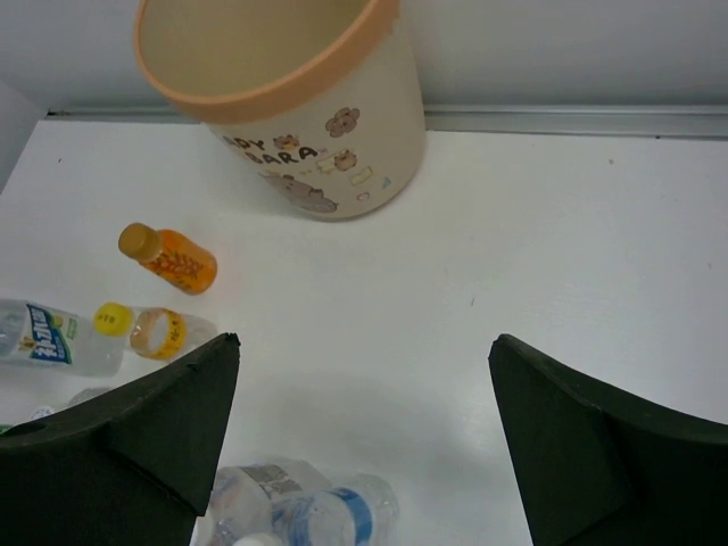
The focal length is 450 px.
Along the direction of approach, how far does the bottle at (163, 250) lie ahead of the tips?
about 10.9 inches
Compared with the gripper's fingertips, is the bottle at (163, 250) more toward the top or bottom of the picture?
top
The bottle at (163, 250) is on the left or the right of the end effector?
left
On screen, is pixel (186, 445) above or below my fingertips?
below
